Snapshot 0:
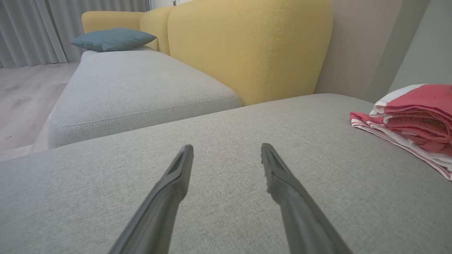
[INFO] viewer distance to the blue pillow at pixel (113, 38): 1.243 meters.
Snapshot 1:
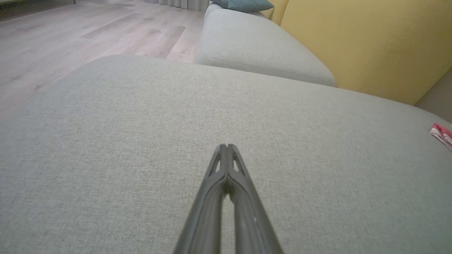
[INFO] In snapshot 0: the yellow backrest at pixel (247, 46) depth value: 0.582 meters.
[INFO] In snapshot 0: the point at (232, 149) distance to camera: 0.243 meters.
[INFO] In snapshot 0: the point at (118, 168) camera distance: 0.208 meters.
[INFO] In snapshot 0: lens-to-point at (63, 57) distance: 2.576 meters.
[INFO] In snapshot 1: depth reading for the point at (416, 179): 0.245 meters.
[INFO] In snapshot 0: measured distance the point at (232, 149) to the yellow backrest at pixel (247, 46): 0.471 meters.
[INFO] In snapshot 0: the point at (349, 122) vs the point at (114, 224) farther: The point at (349, 122).
